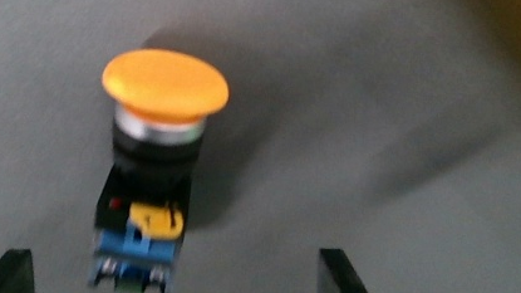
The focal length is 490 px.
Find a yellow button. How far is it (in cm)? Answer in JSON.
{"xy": [171, 87], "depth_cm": 14.4}
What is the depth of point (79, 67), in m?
0.171
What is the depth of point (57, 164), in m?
0.186
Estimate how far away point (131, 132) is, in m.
0.148
